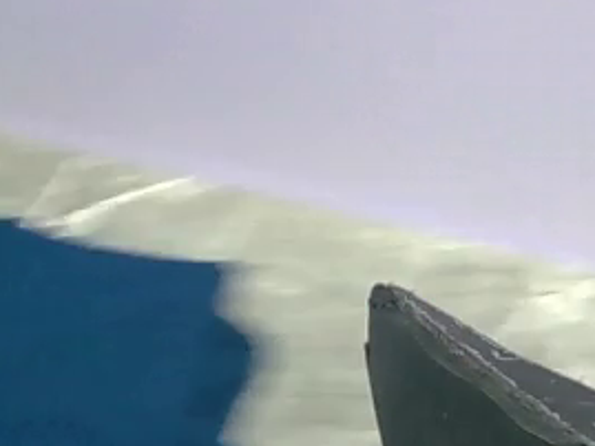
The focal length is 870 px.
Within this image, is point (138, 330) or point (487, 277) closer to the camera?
point (138, 330)

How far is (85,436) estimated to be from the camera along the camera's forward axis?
17.84 inches

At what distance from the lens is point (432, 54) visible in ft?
1.42

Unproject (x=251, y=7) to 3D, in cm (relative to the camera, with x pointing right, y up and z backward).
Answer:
(-2.3, 10.6, -42.4)

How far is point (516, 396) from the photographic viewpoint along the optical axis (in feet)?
0.33

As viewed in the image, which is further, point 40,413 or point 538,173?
point 538,173

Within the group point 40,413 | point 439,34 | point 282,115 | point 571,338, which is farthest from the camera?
point 571,338

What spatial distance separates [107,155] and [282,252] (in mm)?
127

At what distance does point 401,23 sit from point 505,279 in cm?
19.2

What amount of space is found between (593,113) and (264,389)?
220mm

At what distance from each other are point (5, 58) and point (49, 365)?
18.1cm

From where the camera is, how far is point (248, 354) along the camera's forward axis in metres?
0.49

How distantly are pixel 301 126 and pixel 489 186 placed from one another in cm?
11.1

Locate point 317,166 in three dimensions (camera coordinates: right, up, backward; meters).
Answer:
(0.010, 0.034, -0.525)

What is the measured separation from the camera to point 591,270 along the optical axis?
0.55 metres

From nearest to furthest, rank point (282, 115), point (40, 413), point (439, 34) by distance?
point (439, 34) → point (40, 413) → point (282, 115)

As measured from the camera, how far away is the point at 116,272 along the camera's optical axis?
503mm

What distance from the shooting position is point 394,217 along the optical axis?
54.6 centimetres

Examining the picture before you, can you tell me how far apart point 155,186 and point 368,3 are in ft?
0.63

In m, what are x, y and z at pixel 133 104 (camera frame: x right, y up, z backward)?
(-0.097, 0.070, -0.504)

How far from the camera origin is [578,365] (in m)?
0.52

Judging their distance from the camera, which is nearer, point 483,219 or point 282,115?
point 282,115

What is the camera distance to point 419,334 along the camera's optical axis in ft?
0.41
